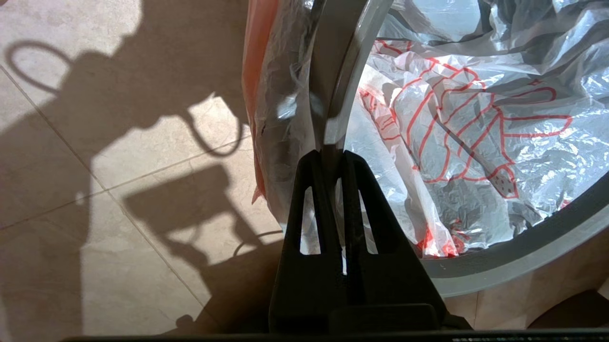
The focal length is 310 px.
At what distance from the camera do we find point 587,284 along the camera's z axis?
92.2 centimetres

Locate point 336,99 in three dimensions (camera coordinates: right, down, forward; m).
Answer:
(0.012, -0.028, 0.113)

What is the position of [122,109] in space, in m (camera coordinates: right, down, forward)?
(-0.224, -0.082, 0.382)

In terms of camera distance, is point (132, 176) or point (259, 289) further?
point (259, 289)

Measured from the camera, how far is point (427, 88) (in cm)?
24.1

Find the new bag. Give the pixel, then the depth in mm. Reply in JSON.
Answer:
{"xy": [456, 142], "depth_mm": 225}

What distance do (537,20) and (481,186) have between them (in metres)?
0.12

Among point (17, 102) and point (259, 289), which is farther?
point (259, 289)

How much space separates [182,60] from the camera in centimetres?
37.5

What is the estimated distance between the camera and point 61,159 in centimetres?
39.0

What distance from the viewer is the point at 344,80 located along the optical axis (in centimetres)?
10.8

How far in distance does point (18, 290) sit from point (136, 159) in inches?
11.40

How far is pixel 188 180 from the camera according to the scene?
457 mm

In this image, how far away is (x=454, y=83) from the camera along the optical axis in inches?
9.29

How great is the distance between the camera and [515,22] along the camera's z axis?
22.5 centimetres

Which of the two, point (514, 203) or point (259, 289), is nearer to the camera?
point (514, 203)

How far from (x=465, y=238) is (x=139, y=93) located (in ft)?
1.25

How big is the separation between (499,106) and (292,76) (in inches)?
6.82
